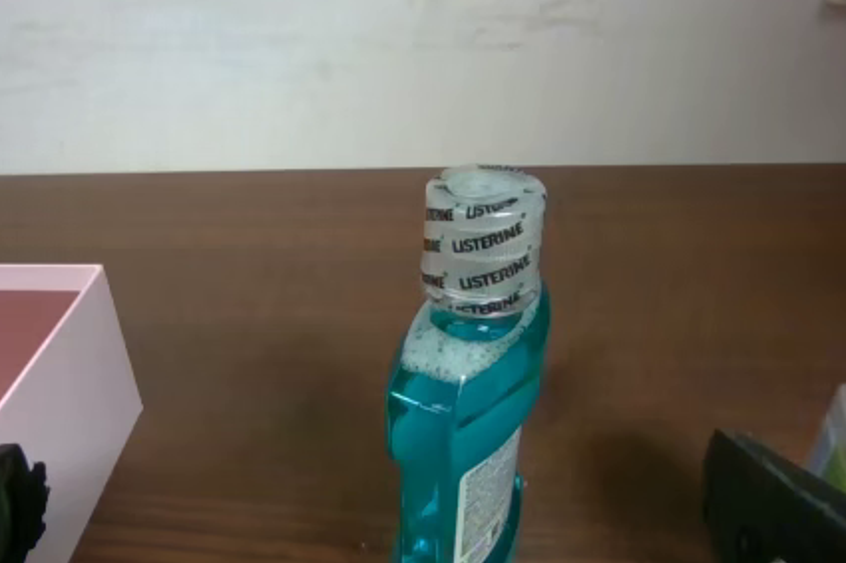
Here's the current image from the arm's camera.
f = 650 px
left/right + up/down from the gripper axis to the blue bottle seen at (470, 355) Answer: Move the gripper 3.4 cm right and 2.9 cm down.
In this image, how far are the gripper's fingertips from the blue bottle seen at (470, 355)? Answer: 8.8 cm from the fingertips.
